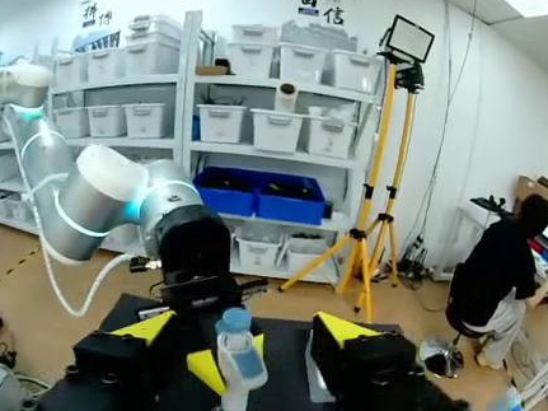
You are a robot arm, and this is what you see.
At what distance from the camera does the spot at x=190, y=166 appear?
A: 0.82 meters
B: 1.62 meters
C: 0.58 meters
D: 1.15 meters
B
Straight-line distance, the spot at x=286, y=402 to the spot at x=150, y=15?
A: 2.90 meters
B: 1.97 meters
C: 4.27 meters
B
Camera-to-spot at x=181, y=96 range?
A: 1.45 meters
B: 0.98 meters
A
